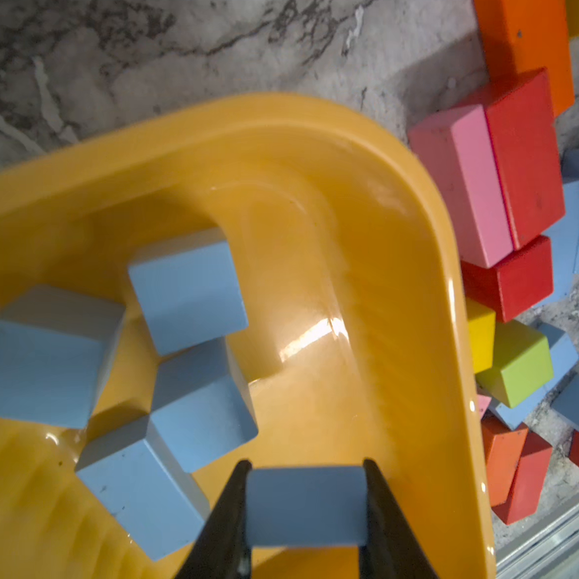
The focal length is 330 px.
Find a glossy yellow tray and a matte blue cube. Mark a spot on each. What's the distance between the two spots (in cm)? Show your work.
Glossy yellow tray: pixel (445, 253), depth ≈ 8.5 cm
Matte blue cube: pixel (304, 509), depth ≈ 7.3 cm
Difference in the image plane ≈ 6.5 cm
Depth difference = 8.5 − 7.3 = 1.2 cm
Straight-line distance = √(difference in the image plane² + depth difference²) = √(6.5² + 1.2²) = 6.6 cm
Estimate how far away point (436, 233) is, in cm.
8.3
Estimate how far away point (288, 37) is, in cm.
11.6
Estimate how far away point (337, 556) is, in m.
0.192
